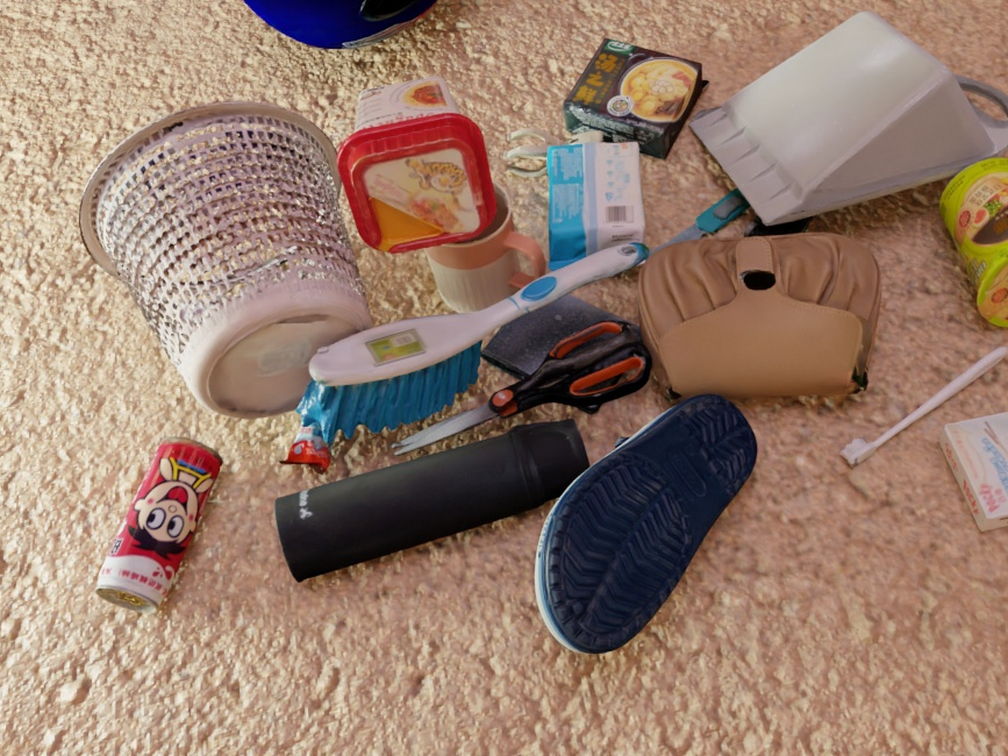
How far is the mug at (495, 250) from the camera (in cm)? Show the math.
Opposite edges: (442, 300), (535, 240)
Real size parallel to the image plane ≈ 9.9 cm
Apparent size = √((535 - 442)² + (300 - 240)²) = 111 px
Focal length ≈ 1070 px
Distance from the camera = focal length · real size / apparent size = 1070 · 9.9 / 111 = 95.4 cm
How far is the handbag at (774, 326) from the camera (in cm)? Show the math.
Opposite edges: (639, 312), (879, 312)
Real size parallel to the image plane ≈ 20.2 cm
Apparent size = 879 - 639 = 240 px
Distance from the camera = focal length · real size / apparent size = 1070 · 20.2 / 240 = 90.1 cm
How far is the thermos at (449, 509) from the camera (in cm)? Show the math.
Opposite edges: (280, 543), (587, 451)
Real size parallel to the image plane ≈ 25.6 cm
Apparent size = √((587 - 280)² + (543 - 451)²) = 320 px
Distance from the camera = focal length · real size / apparent size = 1070 · 25.6 / 320 = 85.6 cm
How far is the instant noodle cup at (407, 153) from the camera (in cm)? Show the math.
Opposite edges: (397, 84), (429, 247)
Real size parallel to the image plane ≈ 13.8 cm
Apparent size = √((429 - 397)² + (247 - 84)²) = 166 px
Distance from the camera = focal length · real size / apparent size = 1070 · 13.8 / 166 = 89.0 cm
